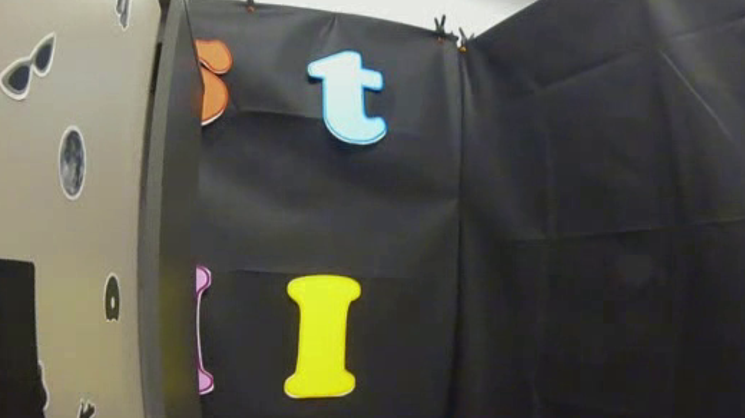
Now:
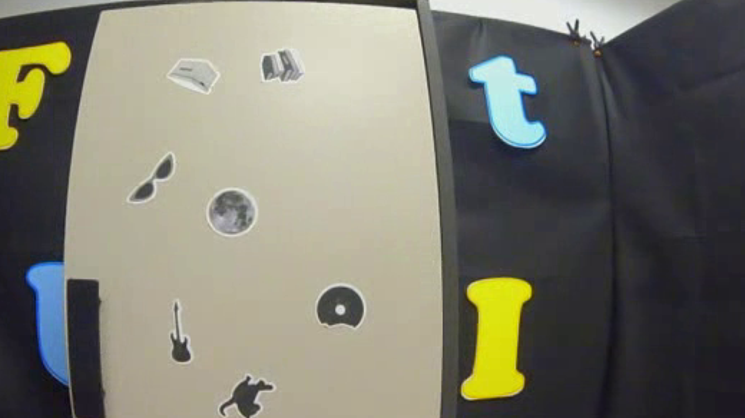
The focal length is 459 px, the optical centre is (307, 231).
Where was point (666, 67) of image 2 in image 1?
[535, 60]
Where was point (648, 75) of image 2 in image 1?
[508, 70]
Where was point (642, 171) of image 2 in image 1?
[499, 169]
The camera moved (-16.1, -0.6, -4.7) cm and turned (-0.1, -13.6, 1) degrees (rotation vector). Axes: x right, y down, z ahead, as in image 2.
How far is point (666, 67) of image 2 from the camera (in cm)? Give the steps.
In image 1: (535, 60)
Lens distortion: too large to triangulate
Depth ≈ 79.1 cm
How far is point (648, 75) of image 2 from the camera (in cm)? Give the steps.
In image 1: (508, 70)
Lens distortion: too large to triangulate
Depth ≈ 86.1 cm
